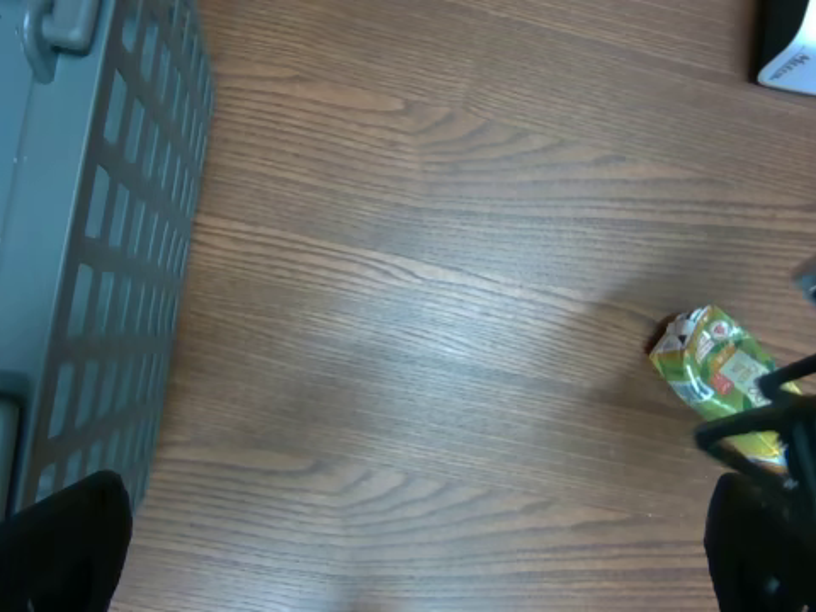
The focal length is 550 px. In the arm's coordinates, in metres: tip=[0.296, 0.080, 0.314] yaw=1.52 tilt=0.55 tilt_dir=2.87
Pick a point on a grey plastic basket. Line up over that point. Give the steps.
Grey plastic basket: at (28, 243)
Going straight down, the gripper lands at: (354, 386)
Error right in the image ≈ -0.109 m
Error up in the image ≈ 0.059 m
Image right, in the arm's axes = (cos(yaw), sin(yaw)) = (cos(1.52), sin(1.52)) = (0.051, 0.999)
Image up, in the arm's axes = (-sin(yaw), cos(yaw)) = (-0.999, 0.051)
Move = error right * image right + error up * image up = -0.109 * (0.051, 0.999) + 0.059 * (-0.999, 0.051) = (-0.064, -0.106) m
Target = tip + move = (0.296, 0.080) + (-0.064, -0.106) = (0.232, -0.026) m
Distance to move = sqrt((-0.064)^2 + (-0.106)^2) = 0.124 m
Lined up before moving (within 0.02 m)? 0.124 >= 0.02, so no
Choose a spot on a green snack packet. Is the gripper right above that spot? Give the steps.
Green snack packet: at (708, 357)
Going straight down, the gripper lands at: (354, 386)
Error right in the image ≈ 0.257 m
Error up in the image ≈ 0.023 m
Image right, in the arm's axes = (cos(yaw), sin(yaw)) = (cos(1.52), sin(1.52)) = (0.051, 0.999)
Image up, in the arm's axes = (-sin(yaw), cos(yaw)) = (-0.999, 0.051)
Move = error right * image right + error up * image up = 0.257 * (0.051, 0.999) + 0.023 * (-0.999, 0.051) = (-0.010, 0.258) m
Target = tip + move = (0.296, 0.080) + (-0.010, 0.258) = (0.286, 0.338) m
Distance to move = sqrt((-0.010)^2 + 0.258^2) = 0.258 m
Lined up (within 0.02 m)? 0.258 >= 0.02, so no
